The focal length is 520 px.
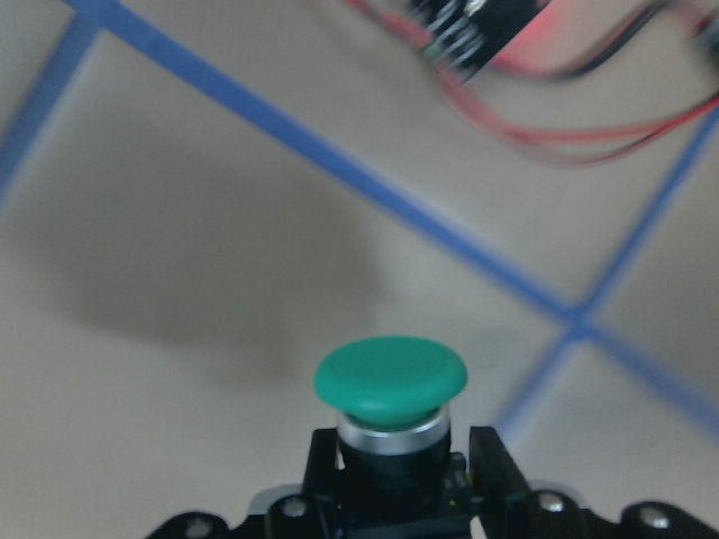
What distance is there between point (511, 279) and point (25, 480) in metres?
0.222

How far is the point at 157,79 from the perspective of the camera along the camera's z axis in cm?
18.9

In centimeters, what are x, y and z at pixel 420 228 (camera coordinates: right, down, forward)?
(2.5, -1.9, 22.4)

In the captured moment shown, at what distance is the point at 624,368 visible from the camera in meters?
0.263

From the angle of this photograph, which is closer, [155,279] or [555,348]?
[155,279]

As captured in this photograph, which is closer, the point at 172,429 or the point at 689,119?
the point at 172,429

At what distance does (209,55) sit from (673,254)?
230 millimetres

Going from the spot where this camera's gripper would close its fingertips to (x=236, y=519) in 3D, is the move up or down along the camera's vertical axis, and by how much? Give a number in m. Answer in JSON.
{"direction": "down", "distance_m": 0.054}

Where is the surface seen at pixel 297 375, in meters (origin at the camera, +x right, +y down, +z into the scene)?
(-0.028, 0.045, 0.226)

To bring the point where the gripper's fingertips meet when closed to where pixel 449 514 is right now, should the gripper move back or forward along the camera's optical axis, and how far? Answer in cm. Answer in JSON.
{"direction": "back", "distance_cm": 5.2}

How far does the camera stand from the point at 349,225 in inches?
8.53

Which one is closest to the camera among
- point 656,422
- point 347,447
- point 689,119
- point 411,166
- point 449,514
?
point 449,514

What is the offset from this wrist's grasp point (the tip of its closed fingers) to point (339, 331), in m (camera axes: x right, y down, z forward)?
(-0.022, -0.031, 0.065)

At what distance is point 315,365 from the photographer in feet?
0.744

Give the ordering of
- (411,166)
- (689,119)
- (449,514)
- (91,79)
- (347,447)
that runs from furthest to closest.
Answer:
(689,119) > (411,166) > (91,79) > (347,447) > (449,514)

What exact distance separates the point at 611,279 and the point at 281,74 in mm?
178

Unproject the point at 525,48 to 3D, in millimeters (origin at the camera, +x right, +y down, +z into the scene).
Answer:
(68, -93, 217)

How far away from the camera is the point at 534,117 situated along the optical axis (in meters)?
0.224

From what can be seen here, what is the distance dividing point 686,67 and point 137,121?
0.778 feet

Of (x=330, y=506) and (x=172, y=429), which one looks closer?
(x=330, y=506)

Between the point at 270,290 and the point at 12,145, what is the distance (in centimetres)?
10.5

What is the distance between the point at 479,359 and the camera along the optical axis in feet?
0.800

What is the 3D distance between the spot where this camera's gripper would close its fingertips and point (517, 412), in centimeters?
11.4

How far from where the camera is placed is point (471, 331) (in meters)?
0.240

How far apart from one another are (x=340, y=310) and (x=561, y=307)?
10.6 centimetres

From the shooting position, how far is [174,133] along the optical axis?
19.5 centimetres

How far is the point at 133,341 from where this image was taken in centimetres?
20.7
